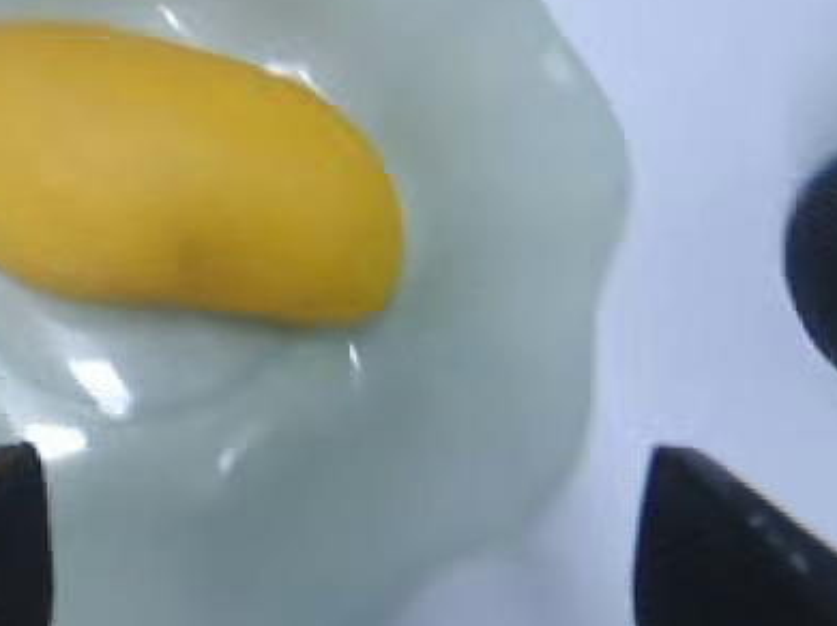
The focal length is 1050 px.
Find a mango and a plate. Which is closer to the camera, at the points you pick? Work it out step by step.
Mango: at (153, 200), depth ≈ 21.5 cm
Plate: at (533, 191), depth ≈ 23.9 cm
Depths: 21.5 < 23.9
Answer: mango
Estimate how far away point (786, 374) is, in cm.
27.3
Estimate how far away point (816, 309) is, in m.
0.273
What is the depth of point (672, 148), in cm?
28.5
